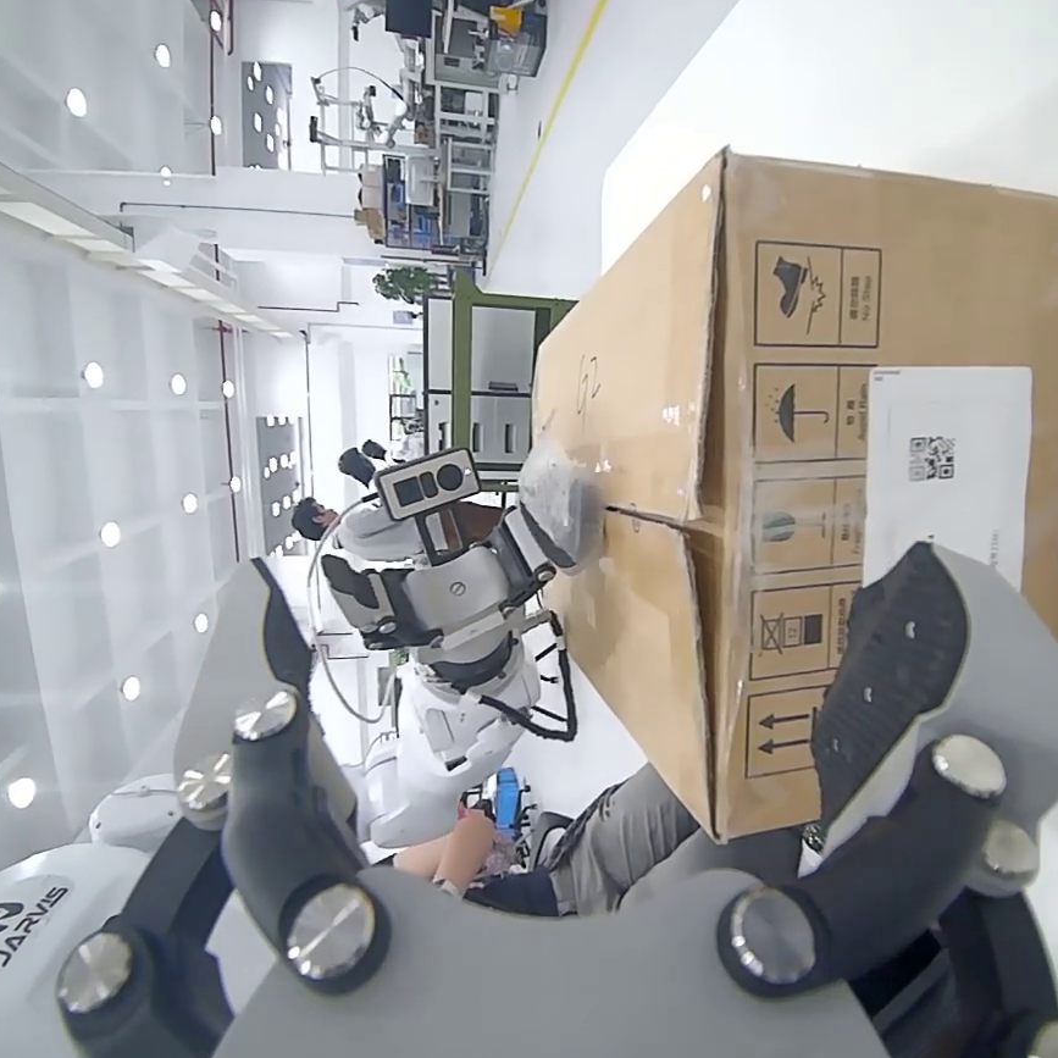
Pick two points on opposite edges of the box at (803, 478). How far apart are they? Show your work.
True size: about 23.2 cm
Edges: (781, 825), (824, 166)
Size in pixels = sqrt((824 - 781)^2 + (825 - 166)^2) = 660 px
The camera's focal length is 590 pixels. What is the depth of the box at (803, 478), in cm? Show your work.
Distance from the camera = focal length * true size / size in pixels = 590 * 23.2 / 660 = 20.7 cm
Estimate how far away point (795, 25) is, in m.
0.389
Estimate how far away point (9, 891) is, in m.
0.406
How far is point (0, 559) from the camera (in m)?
4.134
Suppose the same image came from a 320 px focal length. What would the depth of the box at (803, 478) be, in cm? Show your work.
Distance from the camera = focal length * true size / size in pixels = 320 * 23.2 / 660 = 11.2 cm
